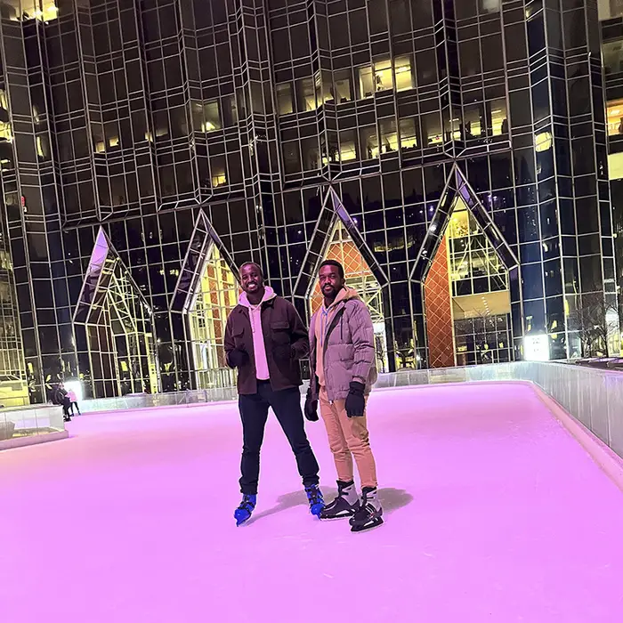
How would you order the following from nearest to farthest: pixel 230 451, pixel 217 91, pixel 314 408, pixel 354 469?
pixel 314 408
pixel 354 469
pixel 230 451
pixel 217 91

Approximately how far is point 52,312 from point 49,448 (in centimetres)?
1687

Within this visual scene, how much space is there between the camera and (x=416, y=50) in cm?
2098

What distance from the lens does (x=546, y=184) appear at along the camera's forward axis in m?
19.6

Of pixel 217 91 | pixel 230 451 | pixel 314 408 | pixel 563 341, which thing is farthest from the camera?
pixel 217 91

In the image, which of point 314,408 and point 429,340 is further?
point 429,340

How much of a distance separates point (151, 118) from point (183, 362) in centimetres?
1104

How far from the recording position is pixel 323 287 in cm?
361

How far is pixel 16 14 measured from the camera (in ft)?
79.8

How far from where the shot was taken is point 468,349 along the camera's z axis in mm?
26703

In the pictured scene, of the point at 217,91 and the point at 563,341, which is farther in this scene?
the point at 217,91

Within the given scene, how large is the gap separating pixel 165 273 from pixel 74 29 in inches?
477

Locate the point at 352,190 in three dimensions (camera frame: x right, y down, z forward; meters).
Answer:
(1.71, -4.97, 21.52)

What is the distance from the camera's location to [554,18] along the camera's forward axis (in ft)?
63.9

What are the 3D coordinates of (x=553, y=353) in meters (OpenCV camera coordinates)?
(8.99, 1.57, 19.42)

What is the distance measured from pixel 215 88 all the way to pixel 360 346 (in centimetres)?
2228

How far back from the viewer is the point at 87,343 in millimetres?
24328

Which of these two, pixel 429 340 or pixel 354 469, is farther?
pixel 429 340

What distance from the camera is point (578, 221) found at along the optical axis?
64.1 ft

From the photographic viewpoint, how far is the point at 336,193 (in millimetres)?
21656

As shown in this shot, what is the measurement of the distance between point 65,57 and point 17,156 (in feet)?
16.7

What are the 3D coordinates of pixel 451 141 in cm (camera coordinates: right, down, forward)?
(553, -673, 2059)

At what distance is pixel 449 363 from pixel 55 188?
21.3 m
